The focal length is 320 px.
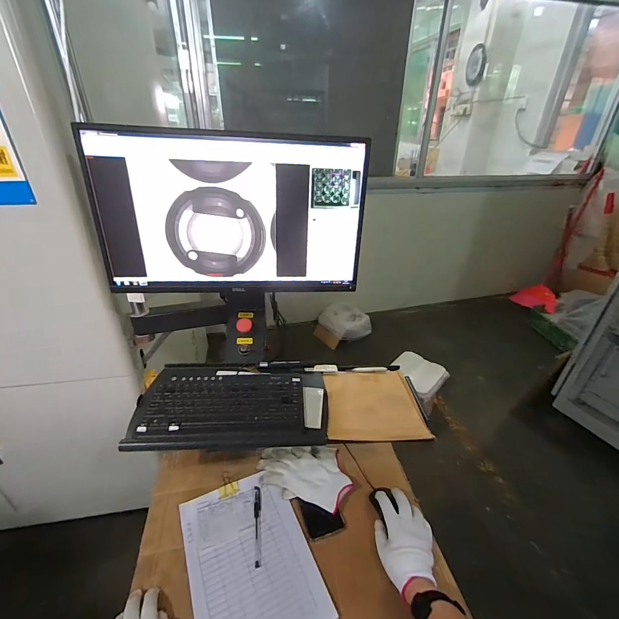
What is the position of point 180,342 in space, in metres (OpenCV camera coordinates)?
(-0.631, 0.163, 1.553)

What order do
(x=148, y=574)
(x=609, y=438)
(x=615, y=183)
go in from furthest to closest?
(x=615, y=183)
(x=609, y=438)
(x=148, y=574)

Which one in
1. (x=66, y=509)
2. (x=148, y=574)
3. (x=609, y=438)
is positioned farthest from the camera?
(x=609, y=438)

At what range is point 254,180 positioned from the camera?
631mm

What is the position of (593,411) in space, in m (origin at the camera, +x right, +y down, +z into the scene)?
(1.325, 0.477, 1.485)

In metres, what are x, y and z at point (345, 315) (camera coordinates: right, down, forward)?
(0.255, 0.040, 2.230)

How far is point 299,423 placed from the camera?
62.1 centimetres

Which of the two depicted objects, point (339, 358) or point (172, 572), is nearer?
point (172, 572)

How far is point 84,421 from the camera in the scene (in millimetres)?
1150

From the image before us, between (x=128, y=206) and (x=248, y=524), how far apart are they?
2.221ft

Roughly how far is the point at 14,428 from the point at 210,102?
163.2 cm

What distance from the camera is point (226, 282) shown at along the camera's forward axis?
73.2 centimetres

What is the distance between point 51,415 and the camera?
107.0cm

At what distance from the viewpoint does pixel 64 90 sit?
24.35 inches

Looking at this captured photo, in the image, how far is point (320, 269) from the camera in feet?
2.40

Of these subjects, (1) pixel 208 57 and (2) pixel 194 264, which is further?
(1) pixel 208 57

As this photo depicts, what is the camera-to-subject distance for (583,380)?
4.836 feet

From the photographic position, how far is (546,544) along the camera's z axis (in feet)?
4.17

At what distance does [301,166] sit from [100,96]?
801mm

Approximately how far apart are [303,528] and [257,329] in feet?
1.49

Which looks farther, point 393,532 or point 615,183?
point 615,183

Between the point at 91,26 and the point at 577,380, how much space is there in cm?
227.3

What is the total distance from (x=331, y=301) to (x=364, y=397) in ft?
5.07
